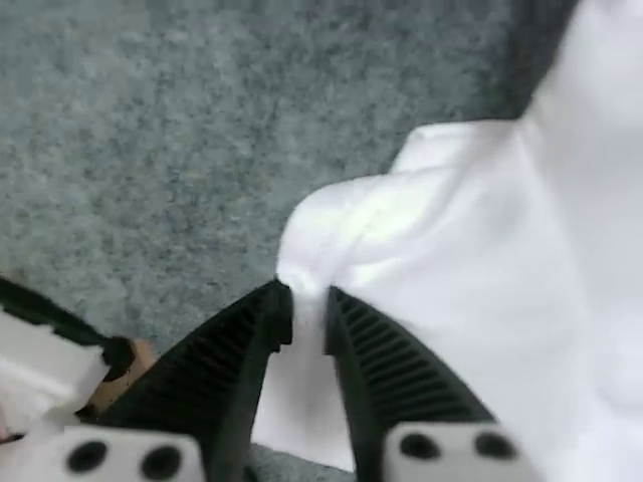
Question: Give me the range from the camera to the point at (x=584, y=65). [meters]
Answer: 0.080

Question: From where this photo was taken, how far away is the point at (x=273, y=127) (meters)?
Answer: 0.095

Question: What's the depth of the point at (x=19, y=277) in this frame (meters)?
Answer: 0.130

Question: How far does the camera sit from the point at (x=272, y=38) (meters)?
Answer: 0.086

Question: For this image, determine the depth of the point at (x=334, y=273). [meters]
Answer: 0.108

Question: Does the point at (x=595, y=397) fall at a range of less than 0.06 metres from the camera? (Y/N)
Answer: N

Question: Camera distance of the point at (x=374, y=192) (meters)?
Answer: 0.097

